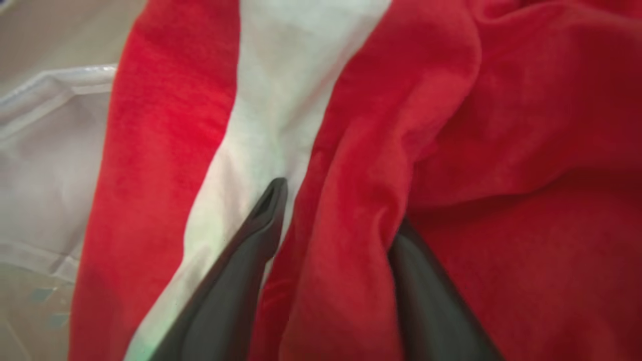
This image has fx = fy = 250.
<question>Could you estimate how far the point at [86, 136] is from the camera?
(A) 9.2 cm (B) 19.9 cm</question>
<answer>A</answer>
<question>I need the actual distance from the point at [72, 238] to the point at [57, 142], not the on-screen one.
(A) 8.7 cm (B) 4.1 cm</question>
<answer>B</answer>
<question>how far away is the point at [78, 176] from the camera in this shot
(A) 4.8 cm (B) 1.3 cm (C) 2.5 cm (D) 9.3 cm</question>
<answer>D</answer>
<question>Estimate the real-world distance between the point at [66, 136] and the point at [59, 262].
(A) 14.3 cm (B) 23.0 cm (C) 8.8 cm (D) 5.5 cm</question>
<answer>D</answer>
<question>The point at [72, 238] is less than 20 cm from camera, true?
(A) No (B) Yes</question>
<answer>B</answer>
<question>Checking: how far is the point at [66, 136] from my camera right now?
(A) 8.7 cm (B) 2.0 cm (C) 18.4 cm (D) 4.1 cm</question>
<answer>A</answer>
